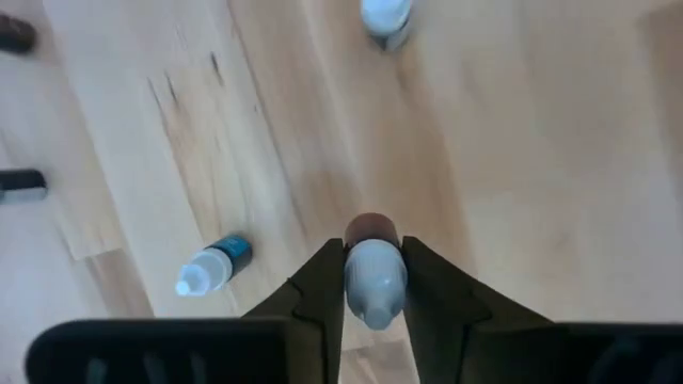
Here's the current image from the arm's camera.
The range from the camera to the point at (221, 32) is 7 inches.
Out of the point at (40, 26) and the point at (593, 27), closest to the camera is the point at (593, 27).
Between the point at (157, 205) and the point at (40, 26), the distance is 4 inches.
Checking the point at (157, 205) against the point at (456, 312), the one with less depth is the point at (456, 312).
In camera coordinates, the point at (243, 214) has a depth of 7 inches.
